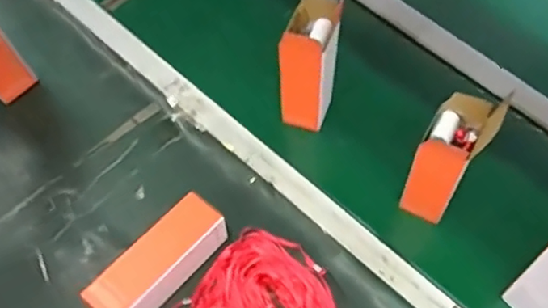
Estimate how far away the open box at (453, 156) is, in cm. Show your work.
Endpoints: (513, 91), (427, 221)
Actual span ≈ 19.3 cm
Span in pixels = √((513 - 427)² + (221 - 91)²) = 156 px
Focal length ≈ 590 px
Distance from the camera = focal length · actual span / span in pixels = 590 · 19.3 / 156 = 73.0 cm
